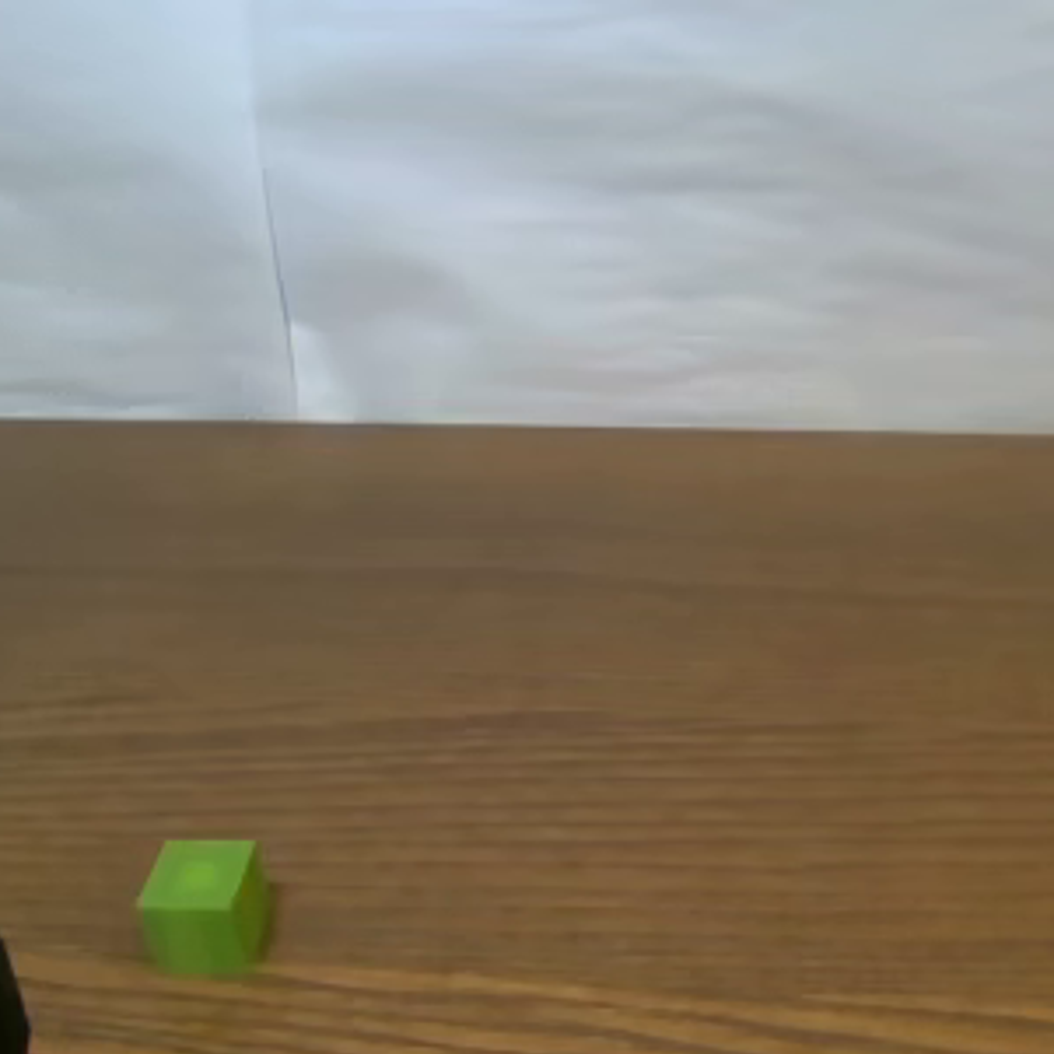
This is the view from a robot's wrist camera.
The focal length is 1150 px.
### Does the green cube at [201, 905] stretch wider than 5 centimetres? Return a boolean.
False

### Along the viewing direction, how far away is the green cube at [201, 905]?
30.5 centimetres.

